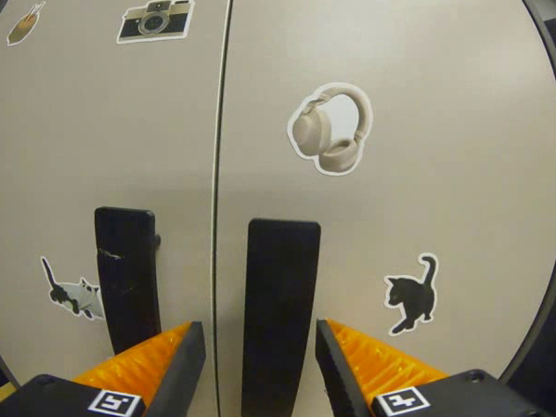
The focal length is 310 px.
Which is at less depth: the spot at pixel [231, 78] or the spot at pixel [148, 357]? the spot at pixel [148, 357]
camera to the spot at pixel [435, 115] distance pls about 16.9 cm
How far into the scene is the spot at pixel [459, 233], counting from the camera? about 18.1 cm
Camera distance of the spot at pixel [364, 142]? about 17.0 cm
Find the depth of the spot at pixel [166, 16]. about 16.2 cm
